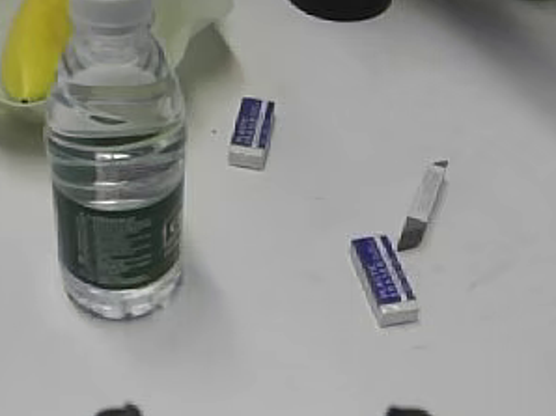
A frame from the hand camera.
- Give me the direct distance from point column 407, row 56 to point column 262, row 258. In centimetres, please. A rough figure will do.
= 20
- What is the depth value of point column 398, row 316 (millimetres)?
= 447
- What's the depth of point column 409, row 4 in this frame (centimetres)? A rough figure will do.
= 65
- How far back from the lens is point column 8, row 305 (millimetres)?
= 435
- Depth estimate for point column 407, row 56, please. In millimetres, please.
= 603
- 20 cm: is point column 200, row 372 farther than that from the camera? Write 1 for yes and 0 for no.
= 1
